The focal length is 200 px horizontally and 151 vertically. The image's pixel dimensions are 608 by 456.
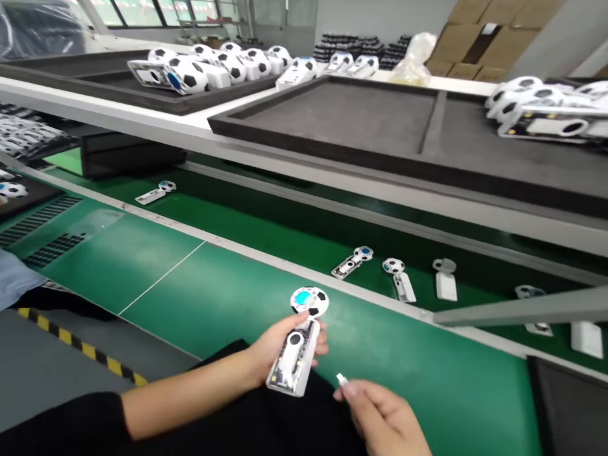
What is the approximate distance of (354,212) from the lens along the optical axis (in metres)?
0.83

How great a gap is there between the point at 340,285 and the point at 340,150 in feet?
1.77

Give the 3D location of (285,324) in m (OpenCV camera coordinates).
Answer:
(-0.028, 0.189, 0.292)

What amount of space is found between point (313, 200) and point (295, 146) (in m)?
0.65

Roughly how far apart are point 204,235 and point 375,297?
2.144 ft

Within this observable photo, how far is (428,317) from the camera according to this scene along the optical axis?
0.58 m

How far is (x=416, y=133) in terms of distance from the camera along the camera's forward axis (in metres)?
0.29

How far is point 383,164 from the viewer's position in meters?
0.22

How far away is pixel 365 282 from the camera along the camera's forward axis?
671 millimetres

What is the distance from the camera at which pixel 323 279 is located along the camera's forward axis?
0.63m

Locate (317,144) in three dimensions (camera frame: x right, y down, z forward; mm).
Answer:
(15, -127, 230)

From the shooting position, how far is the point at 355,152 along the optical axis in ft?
0.72

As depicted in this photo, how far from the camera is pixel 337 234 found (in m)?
1.23

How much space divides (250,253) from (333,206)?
1.431ft

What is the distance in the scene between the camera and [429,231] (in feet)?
2.45

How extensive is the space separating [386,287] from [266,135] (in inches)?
26.58

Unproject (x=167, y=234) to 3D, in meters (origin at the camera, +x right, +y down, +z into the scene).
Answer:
(-0.509, 0.031, 0.738)
